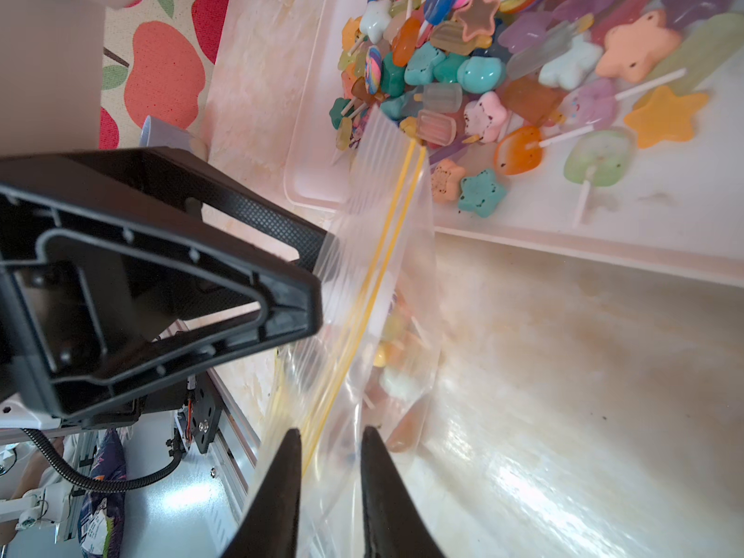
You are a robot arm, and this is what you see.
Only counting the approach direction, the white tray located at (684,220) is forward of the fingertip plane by 0.050 m.
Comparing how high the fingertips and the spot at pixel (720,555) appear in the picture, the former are higher.
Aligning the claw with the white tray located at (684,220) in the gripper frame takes 0.133 m to the right and 0.050 m up.
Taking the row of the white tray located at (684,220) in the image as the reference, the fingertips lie below it.
